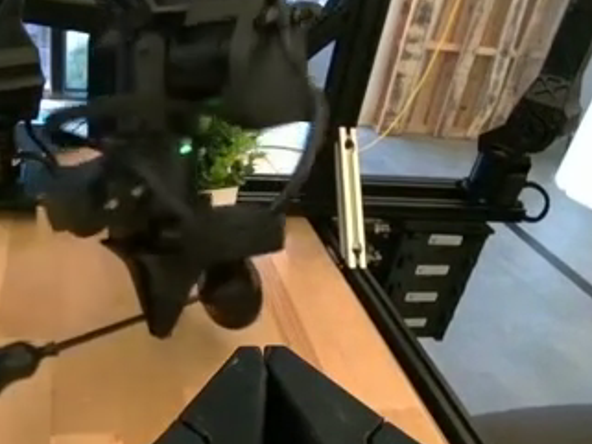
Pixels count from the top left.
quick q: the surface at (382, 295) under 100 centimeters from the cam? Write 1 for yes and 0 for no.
1
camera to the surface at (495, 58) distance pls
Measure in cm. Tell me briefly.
The surface at (495, 58) sits 376 centimeters from the camera.
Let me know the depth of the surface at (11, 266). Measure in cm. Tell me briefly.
Looking through the camera, the surface at (11, 266) is about 52 centimeters away.
